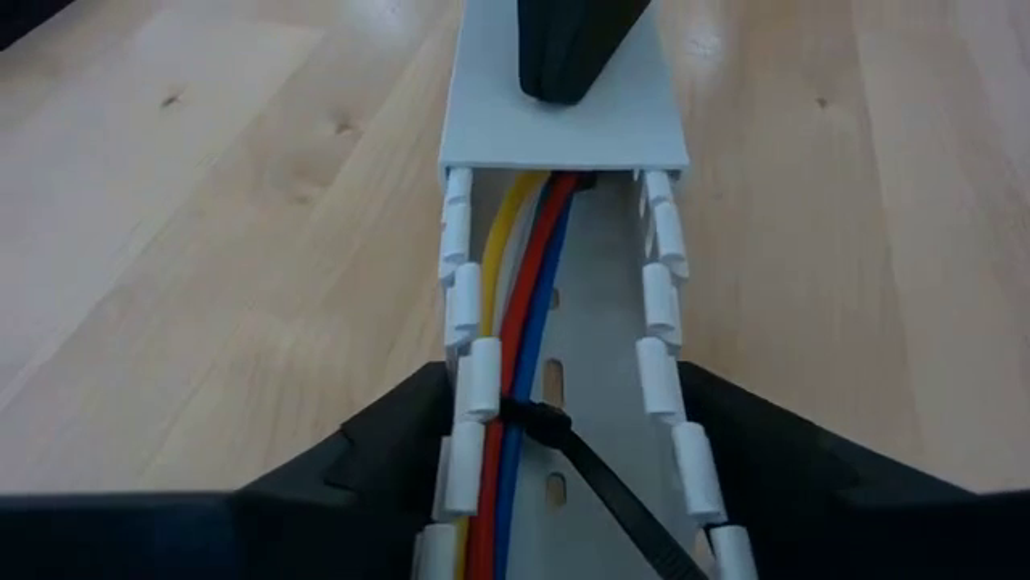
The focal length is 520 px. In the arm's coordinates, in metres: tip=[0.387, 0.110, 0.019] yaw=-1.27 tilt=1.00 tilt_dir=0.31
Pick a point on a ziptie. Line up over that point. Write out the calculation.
Ziptie: at (554, 435)
Where the gripper would land: (564, 405)
Offset right in the image ≈ -0.002 m
Offset up in the image ≈ -0.008 m
Image right, in the arm's axes = (cos(yaw), sin(yaw)) = (cos(-1.27), sin(-1.27)) = (0.296, -0.955)
Image up, in the arm's axes = (-sin(yaw), cos(yaw)) = (0.955, 0.296)
Move = offset right × image right + offset up × image up = -0.002 × (0.296, -0.955) + (-0.008) × (0.955, 0.296) = (-0.008, 0.000) m
Target = tip + move = (0.387, 0.110) + (-0.008, 0.000) = (0.379, 0.110) m
Distance to move = √((-0.008)² + 0.000²) = 0.008 m
Lined up to begin with (within 0.02 m)? 0.008 < 0.02, so yes
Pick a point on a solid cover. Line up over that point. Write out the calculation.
Solid cover: at (562, 120)
Where the gripper would land: (564, 405)
Offset right in the image ≈ 0.000 m
Offset up in the image ≈ 0.043 m
Image right, in the arm's axes = (cos(yaw), sin(yaw)) = (cos(-1.27), sin(-1.27)) = (0.296, -0.955)
Image up, in the arm's axes = (-sin(yaw), cos(yaw)) = (0.955, 0.296)
Move = offset right × image right + offset up × image up = 0.000 × (0.296, -0.955) + 0.043 × (0.955, 0.296) = (0.041, 0.013) m
Target = tip + move = (0.387, 0.110) + (0.041, 0.013) = (0.428, 0.123) m
Distance to move = √(0.041² + 0.013²) = 0.043 m
Lined up to begin with (within 0.02 m)? 0.043 ≥ 0.02, so no
